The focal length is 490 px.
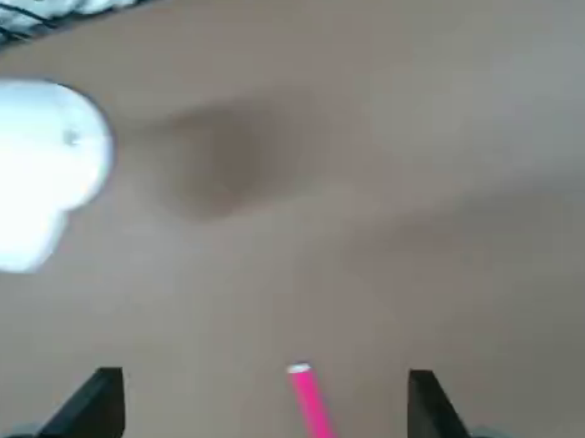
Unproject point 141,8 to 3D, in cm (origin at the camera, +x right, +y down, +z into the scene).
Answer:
(-16.2, -22.8, 52.2)

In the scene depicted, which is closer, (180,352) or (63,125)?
(63,125)

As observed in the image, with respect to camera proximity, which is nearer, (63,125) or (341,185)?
(63,125)

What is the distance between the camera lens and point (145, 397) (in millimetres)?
540

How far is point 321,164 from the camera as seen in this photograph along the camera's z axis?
0.521 m

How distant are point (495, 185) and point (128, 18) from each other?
434mm

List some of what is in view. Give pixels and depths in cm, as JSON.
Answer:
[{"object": "small pink marker pen", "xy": [315, 422], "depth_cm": 53.1}]

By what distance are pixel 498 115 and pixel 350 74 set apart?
0.162 m

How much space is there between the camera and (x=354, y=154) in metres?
0.519

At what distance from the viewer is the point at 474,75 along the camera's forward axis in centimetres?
51.0

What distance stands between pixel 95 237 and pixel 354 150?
29.9 centimetres

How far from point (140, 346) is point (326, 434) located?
0.228 m

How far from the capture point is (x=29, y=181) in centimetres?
24.9

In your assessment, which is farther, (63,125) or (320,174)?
(320,174)

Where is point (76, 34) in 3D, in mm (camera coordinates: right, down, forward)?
(-235, -202, 526)

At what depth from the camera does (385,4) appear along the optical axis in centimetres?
51.1

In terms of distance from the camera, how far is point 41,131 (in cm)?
25.3

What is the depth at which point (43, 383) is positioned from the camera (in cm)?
54.4
